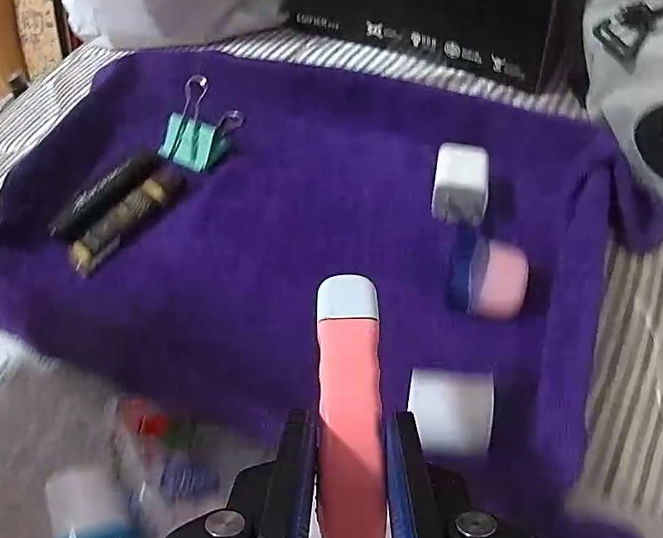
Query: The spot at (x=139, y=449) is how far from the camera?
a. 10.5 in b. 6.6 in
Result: b
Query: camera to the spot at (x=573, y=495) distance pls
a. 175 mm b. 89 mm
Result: a
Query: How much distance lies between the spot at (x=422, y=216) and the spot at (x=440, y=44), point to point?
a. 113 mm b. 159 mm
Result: b
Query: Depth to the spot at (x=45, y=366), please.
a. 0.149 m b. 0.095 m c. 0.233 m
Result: c
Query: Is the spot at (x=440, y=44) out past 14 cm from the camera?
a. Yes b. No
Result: a
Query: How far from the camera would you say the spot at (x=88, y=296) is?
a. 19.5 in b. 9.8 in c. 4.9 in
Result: b
